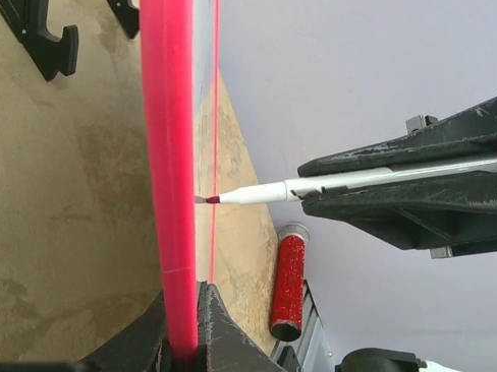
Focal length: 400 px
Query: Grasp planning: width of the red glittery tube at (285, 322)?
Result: 38 mm
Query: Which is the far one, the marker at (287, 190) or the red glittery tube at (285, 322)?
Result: The red glittery tube
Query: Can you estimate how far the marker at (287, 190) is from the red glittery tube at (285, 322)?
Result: 360 mm
